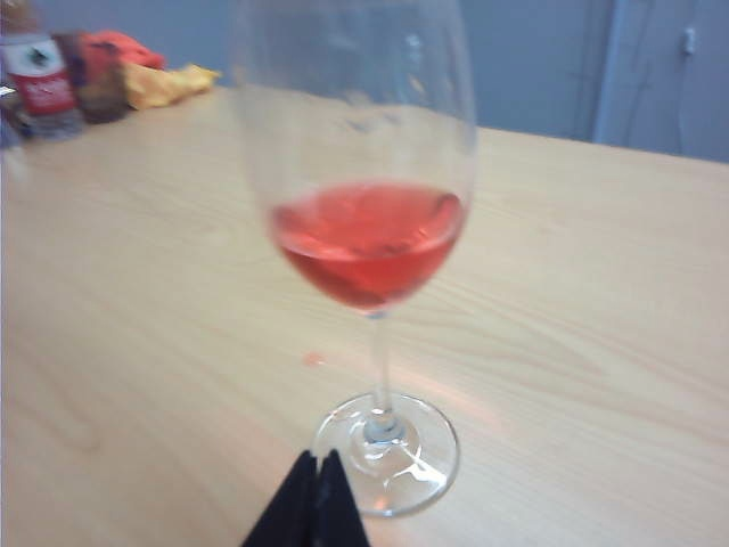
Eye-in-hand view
- Roughly how much farther back than the surface at column 362, row 236 is the surface at column 62, row 238, in inches? Use a full sentence.
- The distance from the camera to the surface at column 62, row 238 exceeds that to the surface at column 362, row 236 by 12.2 in.
- From where this photo was taken, how far away is the surface at column 256, row 439, in inches? Use a full sentence.
- The distance between the camera and the surface at column 256, row 439 comes out to 10.7 in.
- Distance to the surface at column 485, row 132 exceeds distance to the surface at column 120, row 439 by how much, in inches? Use a full sentence.
- Taking the surface at column 120, row 439 as the reference, the surface at column 485, row 132 is farther away by 14.7 in.
- Calculate the distance from the surface at column 256, row 439 to the surface at column 120, row 439. In inches, please. Use a full sentence.
- The distance separating the surface at column 256, row 439 and the surface at column 120, row 439 is roughly 2.9 in.
- How far into the scene is the surface at column 103, row 377, counting from the camera, in inches? Use a full sentence.
- The z-distance from the camera to the surface at column 103, row 377 is 12.5 in.
- Find out if the surface at column 584, row 19 is farther than 30 in from the camera
- yes
- Measure how far the surface at column 362, row 236 and the surface at column 584, row 19 are from each other. In inches, please. Use a full sentence.
- In the real scene, the surface at column 362, row 236 and the surface at column 584, row 19 are separated by 65.8 in, point to point.
